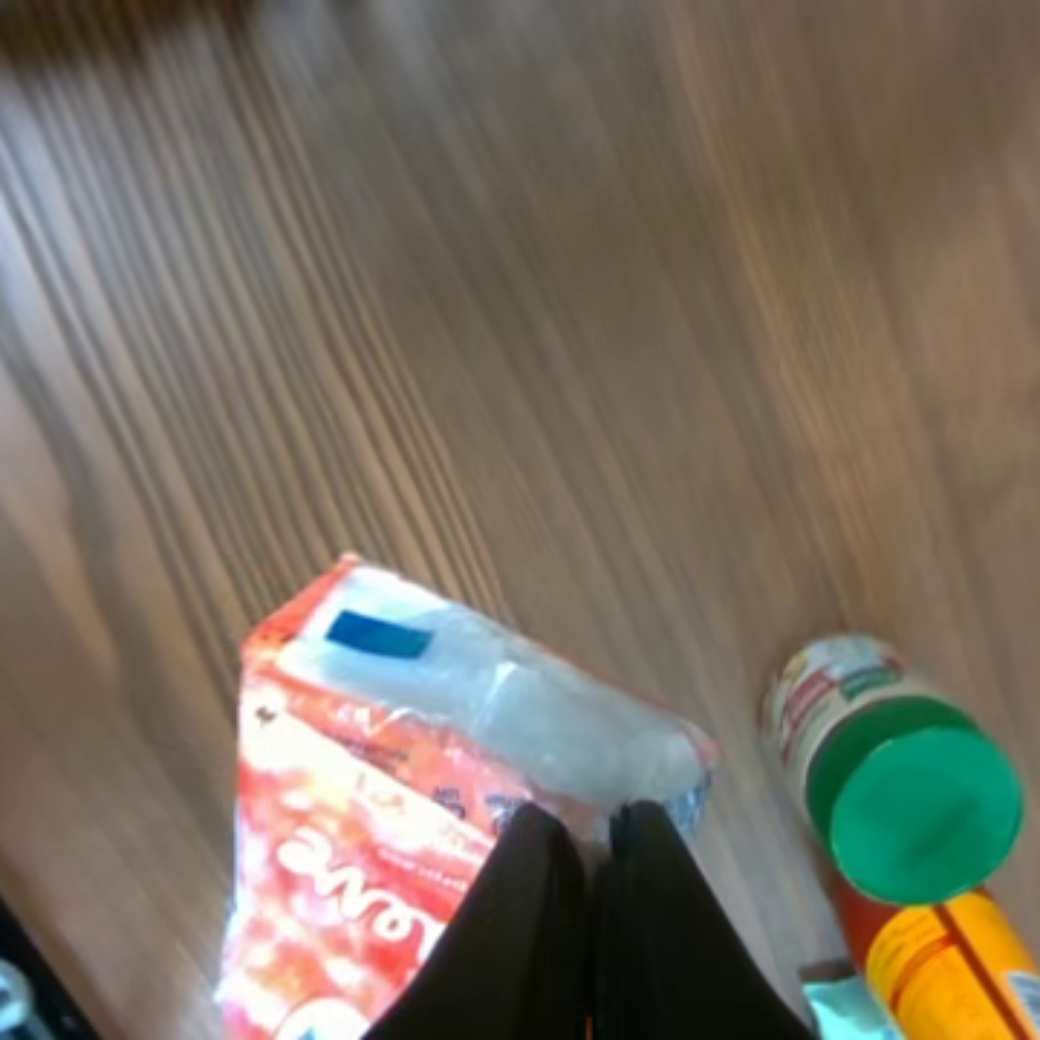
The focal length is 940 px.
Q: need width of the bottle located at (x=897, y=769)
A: 6.0 cm
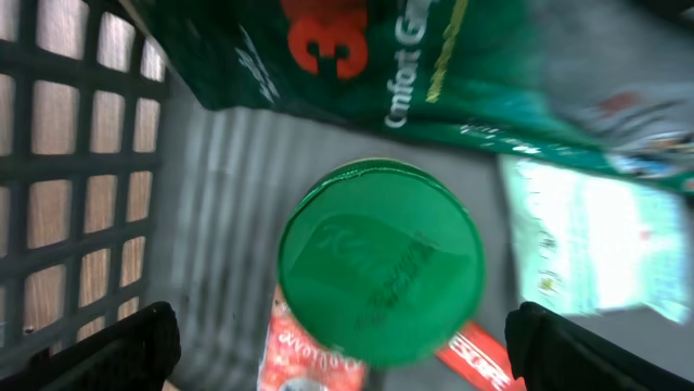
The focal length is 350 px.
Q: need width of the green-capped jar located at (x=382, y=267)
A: 6.4 cm
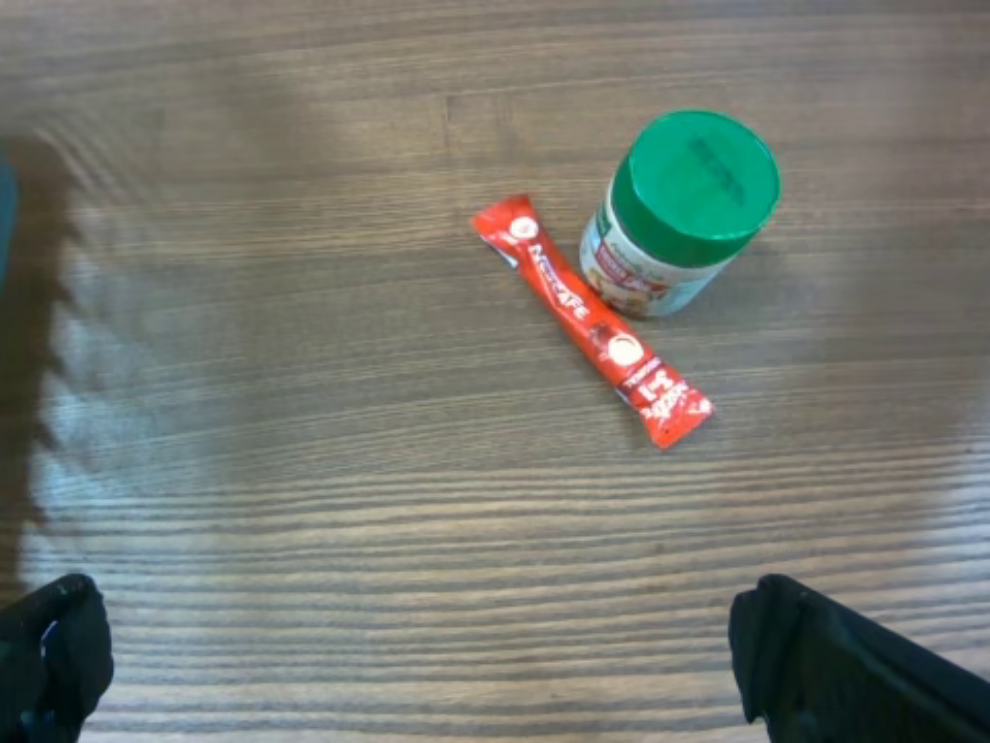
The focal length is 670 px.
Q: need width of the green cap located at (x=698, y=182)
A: 6.2 cm
